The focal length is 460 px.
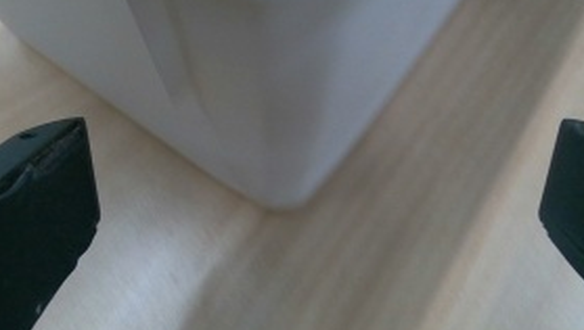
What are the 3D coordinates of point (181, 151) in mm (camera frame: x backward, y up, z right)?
(-165, 5, -40)

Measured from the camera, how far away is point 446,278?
0.16 metres

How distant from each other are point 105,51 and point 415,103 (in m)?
0.12

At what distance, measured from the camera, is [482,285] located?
15.6 centimetres

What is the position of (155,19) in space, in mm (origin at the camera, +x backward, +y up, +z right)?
(-90, 29, -27)

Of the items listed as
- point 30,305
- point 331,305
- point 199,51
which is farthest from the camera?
point 331,305

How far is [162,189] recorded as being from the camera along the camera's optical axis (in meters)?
0.17

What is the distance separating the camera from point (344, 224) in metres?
0.16

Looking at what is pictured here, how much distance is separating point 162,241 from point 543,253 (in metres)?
0.13

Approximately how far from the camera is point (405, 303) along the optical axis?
152 millimetres

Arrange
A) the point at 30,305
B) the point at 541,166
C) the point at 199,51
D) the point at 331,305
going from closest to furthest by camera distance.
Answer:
the point at 30,305
the point at 199,51
the point at 331,305
the point at 541,166

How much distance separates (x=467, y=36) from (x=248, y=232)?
0.13 m

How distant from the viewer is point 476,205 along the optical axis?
167 mm

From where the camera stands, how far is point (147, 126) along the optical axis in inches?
6.60

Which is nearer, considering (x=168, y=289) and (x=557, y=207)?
(x=557, y=207)

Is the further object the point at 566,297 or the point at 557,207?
the point at 566,297

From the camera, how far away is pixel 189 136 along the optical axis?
5.65 inches

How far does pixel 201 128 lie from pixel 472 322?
107 mm

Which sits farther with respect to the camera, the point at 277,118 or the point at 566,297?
the point at 566,297

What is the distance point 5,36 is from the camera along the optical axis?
18.9 cm

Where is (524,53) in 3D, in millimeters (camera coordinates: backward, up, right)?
(-196, 49, 102)

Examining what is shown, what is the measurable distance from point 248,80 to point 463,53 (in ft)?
0.43
